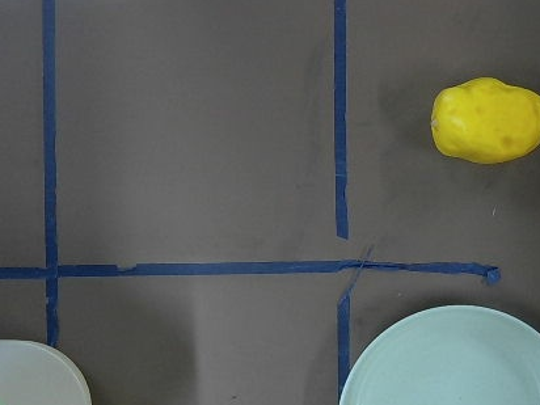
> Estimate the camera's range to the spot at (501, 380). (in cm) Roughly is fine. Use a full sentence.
The depth of the spot at (501, 380) is 50 cm.
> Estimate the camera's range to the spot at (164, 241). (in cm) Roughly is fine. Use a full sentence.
The depth of the spot at (164, 241) is 51 cm.
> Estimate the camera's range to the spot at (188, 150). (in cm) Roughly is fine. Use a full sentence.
The depth of the spot at (188, 150) is 51 cm.
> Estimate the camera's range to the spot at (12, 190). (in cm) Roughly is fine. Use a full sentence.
The depth of the spot at (12, 190) is 52 cm.
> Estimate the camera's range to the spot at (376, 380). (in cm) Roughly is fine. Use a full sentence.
The depth of the spot at (376, 380) is 50 cm.
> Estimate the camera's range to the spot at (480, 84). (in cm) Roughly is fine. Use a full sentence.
The depth of the spot at (480, 84) is 47 cm.
